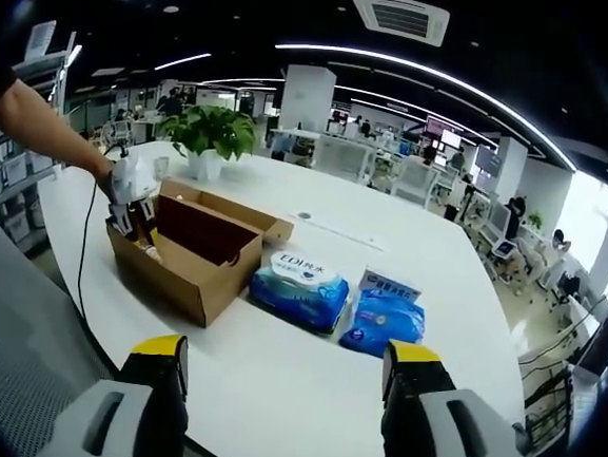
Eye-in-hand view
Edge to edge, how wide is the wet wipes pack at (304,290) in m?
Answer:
0.141 m
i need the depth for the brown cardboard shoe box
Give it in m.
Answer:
0.427 m
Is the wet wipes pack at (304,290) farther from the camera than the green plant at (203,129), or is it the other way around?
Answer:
The green plant
